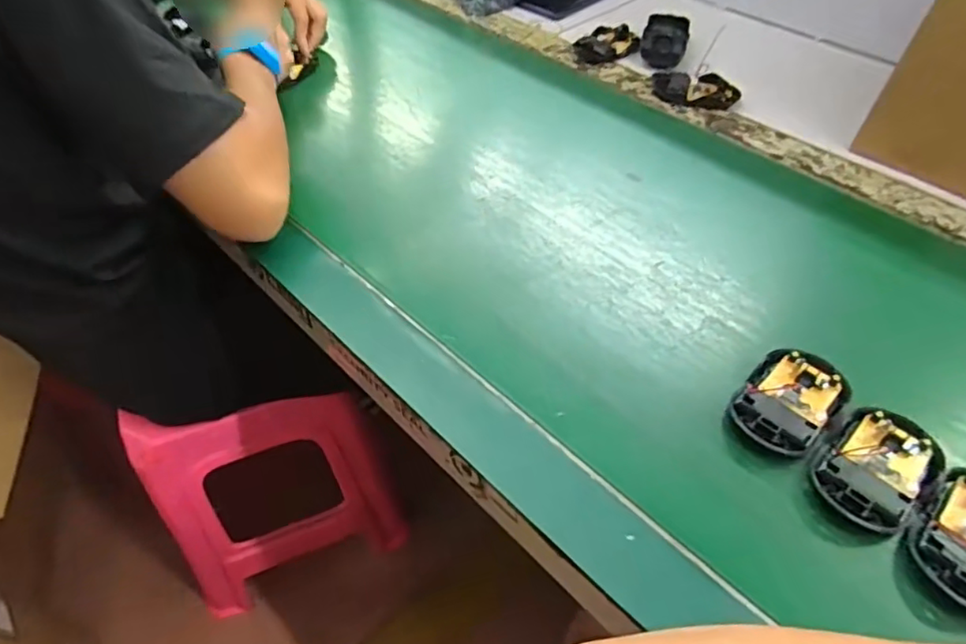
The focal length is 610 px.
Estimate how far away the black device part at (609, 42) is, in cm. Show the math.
Edge pixels: (576, 60), (638, 35)
True size ≈ 8.4 cm
Size in pixels = √((638 − 576)² + (60 − 35)²) = 67 px
Distance = focal length × true size ÷ size in pixels = 610 × 8.4 ÷ 67 = 76.5 cm
